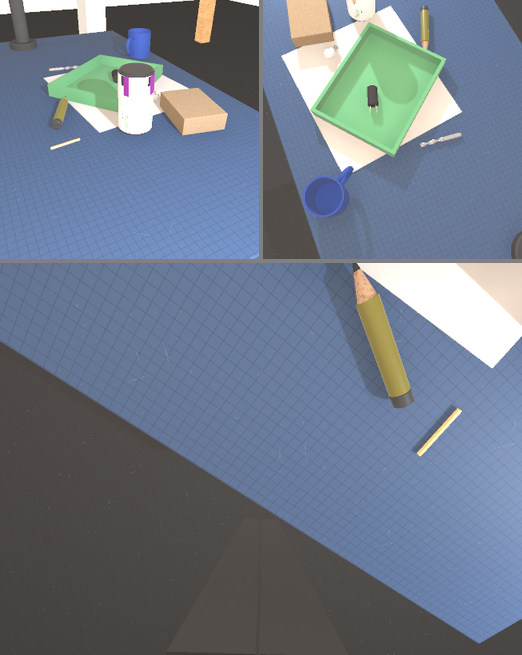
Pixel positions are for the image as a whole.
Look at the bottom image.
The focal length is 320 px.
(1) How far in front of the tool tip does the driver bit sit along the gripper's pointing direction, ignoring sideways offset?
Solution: 8.6 inches
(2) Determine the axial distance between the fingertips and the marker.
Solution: 7.6 inches
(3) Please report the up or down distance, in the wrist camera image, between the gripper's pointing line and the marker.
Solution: up 2.3 inches
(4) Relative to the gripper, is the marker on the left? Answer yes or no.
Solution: no
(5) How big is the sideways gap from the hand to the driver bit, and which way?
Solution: right 6.8 inches
